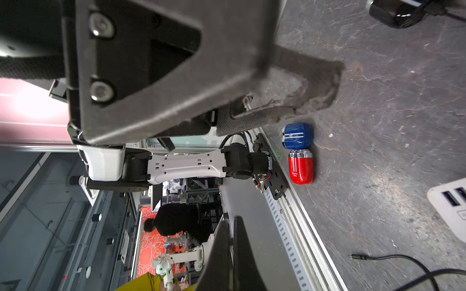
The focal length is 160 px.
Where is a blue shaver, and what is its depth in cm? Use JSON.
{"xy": [297, 135], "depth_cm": 35.2}
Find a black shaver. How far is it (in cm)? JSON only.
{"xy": [397, 11], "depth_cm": 19.8}
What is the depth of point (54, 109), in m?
0.584
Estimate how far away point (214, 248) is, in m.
0.074
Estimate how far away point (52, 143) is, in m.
0.656
